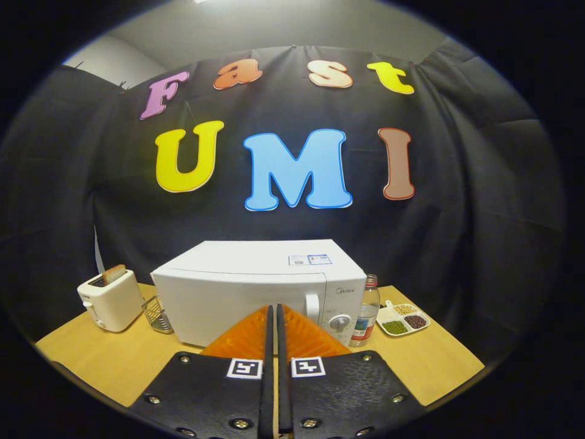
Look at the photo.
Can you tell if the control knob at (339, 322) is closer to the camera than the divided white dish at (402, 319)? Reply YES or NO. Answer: YES
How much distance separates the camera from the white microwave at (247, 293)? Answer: 29.8 centimetres
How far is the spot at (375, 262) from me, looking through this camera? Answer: 66.3 centimetres
